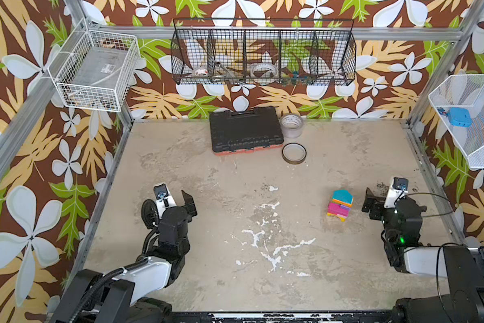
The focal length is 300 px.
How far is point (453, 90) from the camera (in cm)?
103.0
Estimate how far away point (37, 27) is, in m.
0.742
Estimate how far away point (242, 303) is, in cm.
81.6
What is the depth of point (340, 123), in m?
1.218
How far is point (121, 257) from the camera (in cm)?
87.5
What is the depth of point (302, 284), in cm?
84.3
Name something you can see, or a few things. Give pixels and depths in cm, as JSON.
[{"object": "magenta wood block", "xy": [332, 208], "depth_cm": 91.7}, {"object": "black wire basket", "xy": [225, 51], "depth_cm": 100.7}, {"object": "black tool case", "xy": [232, 132], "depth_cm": 113.4}, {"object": "brown tape roll", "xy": [291, 153], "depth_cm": 111.7}, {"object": "white tape roll in basket", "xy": [261, 69], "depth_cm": 100.7}, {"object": "blue object in basket", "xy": [458, 116], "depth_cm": 87.5}]
